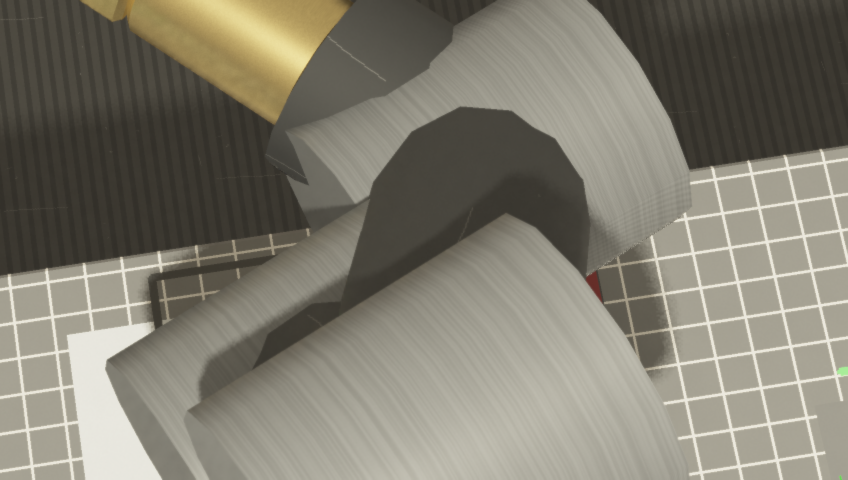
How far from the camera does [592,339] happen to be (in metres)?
0.844

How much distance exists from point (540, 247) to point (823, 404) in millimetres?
369

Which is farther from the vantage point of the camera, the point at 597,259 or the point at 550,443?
the point at 597,259

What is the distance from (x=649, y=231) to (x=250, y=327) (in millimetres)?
178

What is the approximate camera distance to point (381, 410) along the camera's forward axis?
836mm

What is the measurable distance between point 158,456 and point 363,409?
0.638 ft

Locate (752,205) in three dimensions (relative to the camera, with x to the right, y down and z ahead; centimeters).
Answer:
(13.8, -1.4, 123.4)

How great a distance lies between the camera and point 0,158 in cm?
227.0

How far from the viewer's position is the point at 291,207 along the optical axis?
2.254m

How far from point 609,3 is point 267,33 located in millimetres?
1271

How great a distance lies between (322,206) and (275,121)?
0.121 feet

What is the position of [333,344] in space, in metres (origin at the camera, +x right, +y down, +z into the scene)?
(-0.026, 0.030, 0.859)

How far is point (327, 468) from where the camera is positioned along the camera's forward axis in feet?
2.721

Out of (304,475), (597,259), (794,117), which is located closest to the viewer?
(304,475)

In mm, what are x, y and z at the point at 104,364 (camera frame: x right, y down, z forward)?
(-131, 51, 1208)

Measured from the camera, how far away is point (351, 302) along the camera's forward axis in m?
0.928

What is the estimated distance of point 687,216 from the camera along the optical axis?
48.53 inches

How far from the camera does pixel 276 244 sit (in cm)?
122.8

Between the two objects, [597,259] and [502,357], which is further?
[597,259]

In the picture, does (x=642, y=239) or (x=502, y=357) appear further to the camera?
(x=642, y=239)

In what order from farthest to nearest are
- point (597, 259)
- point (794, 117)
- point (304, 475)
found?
1. point (794, 117)
2. point (597, 259)
3. point (304, 475)

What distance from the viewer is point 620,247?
107.2 centimetres

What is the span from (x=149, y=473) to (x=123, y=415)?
0.027 meters
